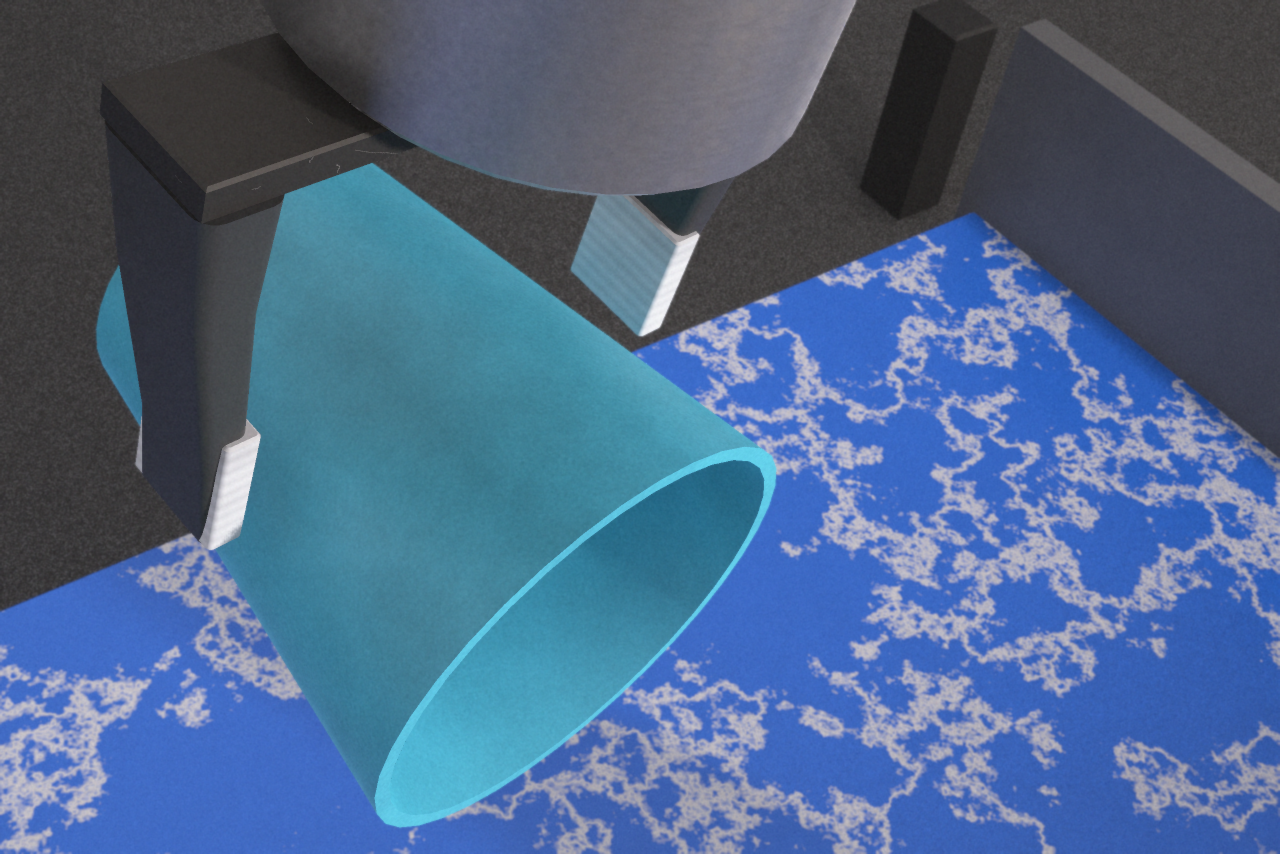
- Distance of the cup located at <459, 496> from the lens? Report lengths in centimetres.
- I'd estimate 26.8 cm.
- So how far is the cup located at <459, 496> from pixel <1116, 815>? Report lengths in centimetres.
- My estimate is 53.7 cm.
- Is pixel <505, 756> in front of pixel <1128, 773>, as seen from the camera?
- yes
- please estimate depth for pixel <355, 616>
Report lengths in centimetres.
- Its depth is about 27.2 cm.
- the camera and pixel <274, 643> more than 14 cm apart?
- yes
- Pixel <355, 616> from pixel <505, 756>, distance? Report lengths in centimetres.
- The distance is about 7.1 cm.
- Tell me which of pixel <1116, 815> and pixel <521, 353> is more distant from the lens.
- Pixel <1116, 815>, it's more distant.
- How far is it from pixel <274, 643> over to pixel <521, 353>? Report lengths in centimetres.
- Approximately 6.7 cm.
